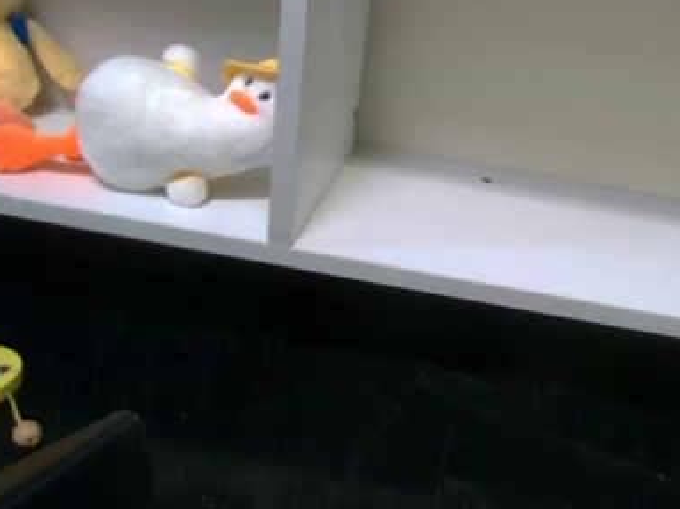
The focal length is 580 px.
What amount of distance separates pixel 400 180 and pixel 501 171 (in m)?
0.100

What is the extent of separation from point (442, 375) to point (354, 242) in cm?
11.0

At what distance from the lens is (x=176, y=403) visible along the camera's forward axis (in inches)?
13.26

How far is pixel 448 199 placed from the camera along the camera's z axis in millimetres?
406

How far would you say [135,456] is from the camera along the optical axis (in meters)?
0.091

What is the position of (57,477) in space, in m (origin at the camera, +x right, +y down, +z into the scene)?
(-0.035, 0.028, 0.079)

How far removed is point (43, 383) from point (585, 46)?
1.393 ft

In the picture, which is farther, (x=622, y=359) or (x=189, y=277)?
(x=189, y=277)

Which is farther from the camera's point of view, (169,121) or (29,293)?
(29,293)

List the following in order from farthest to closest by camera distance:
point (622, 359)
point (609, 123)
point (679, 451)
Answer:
point (609, 123), point (622, 359), point (679, 451)

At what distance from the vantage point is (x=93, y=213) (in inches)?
13.19

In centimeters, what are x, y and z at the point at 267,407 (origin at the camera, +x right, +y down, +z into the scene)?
(-4.0, 8.6, 33.9)

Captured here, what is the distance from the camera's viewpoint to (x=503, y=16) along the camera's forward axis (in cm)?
42.5

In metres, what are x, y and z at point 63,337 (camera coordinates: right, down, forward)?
(-0.165, 0.050, 0.379)

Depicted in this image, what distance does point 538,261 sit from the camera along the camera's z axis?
0.335 m

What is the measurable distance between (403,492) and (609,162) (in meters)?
0.326

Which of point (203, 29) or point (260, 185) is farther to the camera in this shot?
point (203, 29)

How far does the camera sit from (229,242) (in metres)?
0.325

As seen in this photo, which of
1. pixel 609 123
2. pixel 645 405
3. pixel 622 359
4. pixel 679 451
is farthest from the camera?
pixel 609 123

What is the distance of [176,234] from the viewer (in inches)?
13.00

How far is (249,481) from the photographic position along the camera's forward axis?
0.294 metres

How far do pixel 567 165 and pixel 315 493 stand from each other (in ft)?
1.094

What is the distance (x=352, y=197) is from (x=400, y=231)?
0.052m
